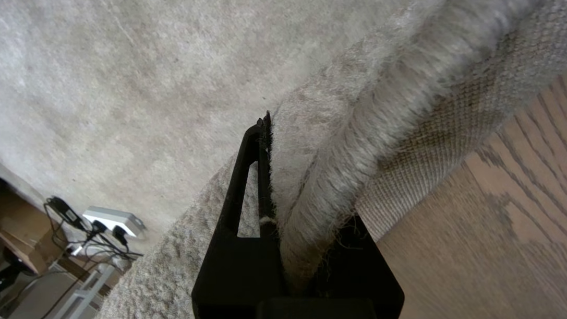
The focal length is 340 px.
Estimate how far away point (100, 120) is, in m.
0.54
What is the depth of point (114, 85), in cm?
45.5
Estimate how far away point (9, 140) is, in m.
0.82
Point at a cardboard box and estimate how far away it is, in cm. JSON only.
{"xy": [19, 222], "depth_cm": 114.2}
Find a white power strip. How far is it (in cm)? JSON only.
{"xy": [112, 217], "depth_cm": 80.3}
